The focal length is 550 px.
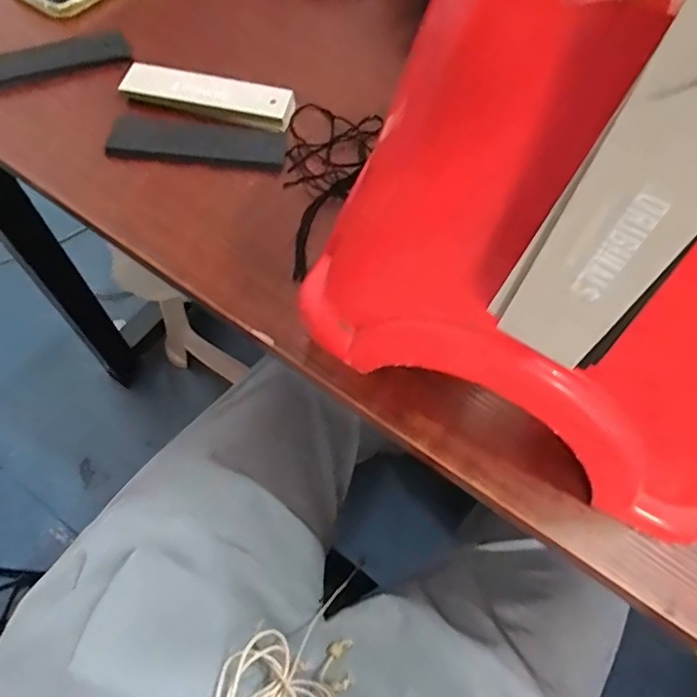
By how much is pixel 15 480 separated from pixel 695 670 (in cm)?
120.9

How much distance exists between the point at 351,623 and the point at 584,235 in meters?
0.394

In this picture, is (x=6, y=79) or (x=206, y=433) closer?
(x=6, y=79)

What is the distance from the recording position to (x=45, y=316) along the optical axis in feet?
3.572

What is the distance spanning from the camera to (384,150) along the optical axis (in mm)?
251

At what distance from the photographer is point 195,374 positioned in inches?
42.68

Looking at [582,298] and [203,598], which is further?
[203,598]

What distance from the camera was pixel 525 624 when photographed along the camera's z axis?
0.452 metres

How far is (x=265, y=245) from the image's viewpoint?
14.17 inches

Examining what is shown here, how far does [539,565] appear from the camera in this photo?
0.509m

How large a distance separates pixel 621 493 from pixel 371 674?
25.6 cm

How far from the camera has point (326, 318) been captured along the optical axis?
325 mm

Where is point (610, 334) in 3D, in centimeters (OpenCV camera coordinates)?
(8.8, -0.5, 18.7)

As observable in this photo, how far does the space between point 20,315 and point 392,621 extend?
987 millimetres

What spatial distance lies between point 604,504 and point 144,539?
0.314 meters

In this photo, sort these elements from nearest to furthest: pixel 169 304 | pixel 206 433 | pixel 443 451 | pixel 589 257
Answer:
pixel 589 257, pixel 443 451, pixel 206 433, pixel 169 304

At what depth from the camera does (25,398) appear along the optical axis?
3.537ft

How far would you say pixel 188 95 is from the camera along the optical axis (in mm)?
402

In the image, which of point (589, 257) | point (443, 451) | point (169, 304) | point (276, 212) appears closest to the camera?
point (589, 257)

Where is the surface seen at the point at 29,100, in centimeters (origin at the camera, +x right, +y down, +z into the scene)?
(-24.5, -19.1, 40.7)

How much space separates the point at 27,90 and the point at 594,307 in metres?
0.442

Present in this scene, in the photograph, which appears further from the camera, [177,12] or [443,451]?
[177,12]

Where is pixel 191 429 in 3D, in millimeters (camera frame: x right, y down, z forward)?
(-151, 77, 528)
